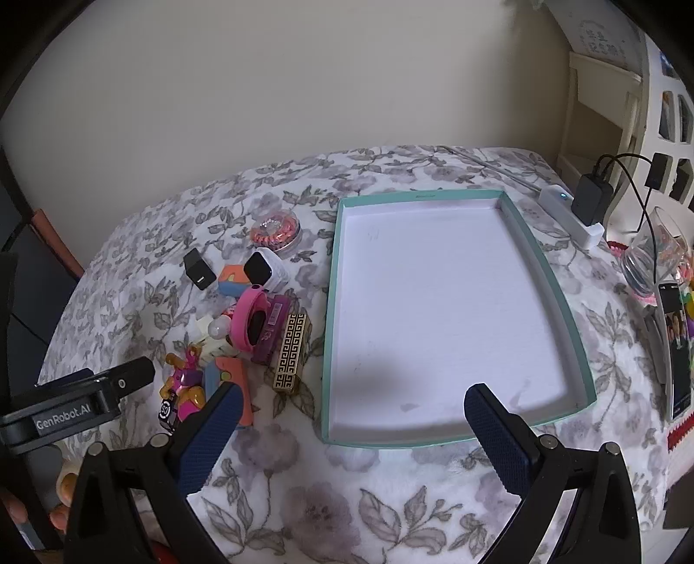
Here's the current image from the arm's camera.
ok so the surface at [368, 225] and the surface at [299, 319], which one is further away from the camera in this shot
Answer in a sentence. The surface at [368, 225], it's more distant.
Distance between the surface at [265, 264] and the surface at [400, 209] please
No need to be exact. Tell me briefly. About 19 cm apart.
Let me know the depth of the surface at [255, 404]. No need to be exact. Tell me briefly. Somewhere near 23 cm.
